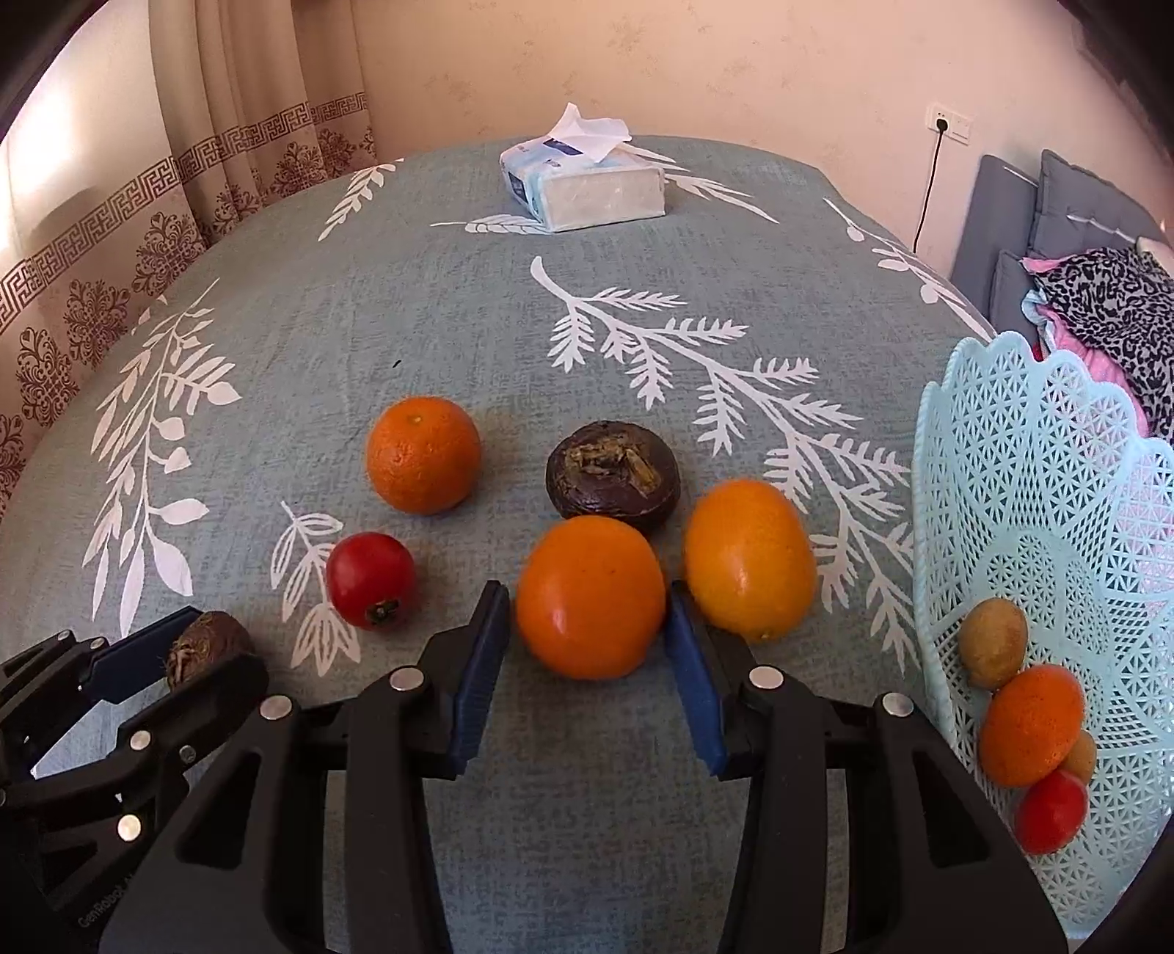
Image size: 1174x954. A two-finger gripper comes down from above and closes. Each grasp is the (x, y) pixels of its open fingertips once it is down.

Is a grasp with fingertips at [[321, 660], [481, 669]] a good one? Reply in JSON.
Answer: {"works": false, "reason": "misses"}

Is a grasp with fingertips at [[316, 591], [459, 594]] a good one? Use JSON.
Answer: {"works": true}

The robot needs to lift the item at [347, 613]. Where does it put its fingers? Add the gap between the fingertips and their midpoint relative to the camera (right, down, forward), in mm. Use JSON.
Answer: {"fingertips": [[316, 589], [461, 594]], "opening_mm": 51, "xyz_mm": [-60, 33, 125]}

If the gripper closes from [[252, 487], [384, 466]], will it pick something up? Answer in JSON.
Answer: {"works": false, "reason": "finger_hits_object"}

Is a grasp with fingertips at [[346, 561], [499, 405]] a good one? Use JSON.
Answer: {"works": false, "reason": "blocked"}

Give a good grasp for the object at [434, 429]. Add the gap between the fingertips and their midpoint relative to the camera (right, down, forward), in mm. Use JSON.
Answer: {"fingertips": [[354, 513], [508, 431]], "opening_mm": 62, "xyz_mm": [-52, -4, 149]}

